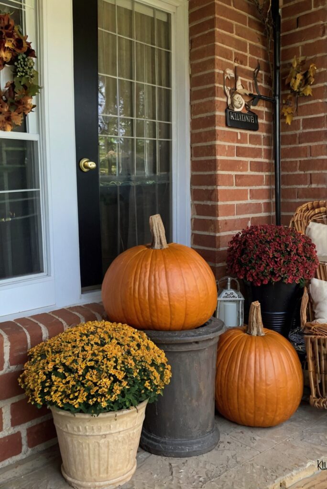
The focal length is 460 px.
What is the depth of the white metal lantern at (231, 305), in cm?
239.3
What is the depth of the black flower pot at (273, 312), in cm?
235.0
